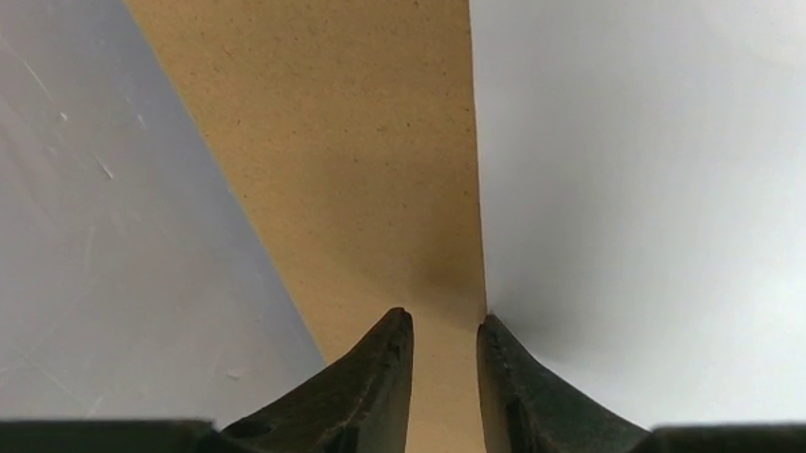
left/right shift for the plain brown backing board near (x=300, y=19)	Left 1 inch.
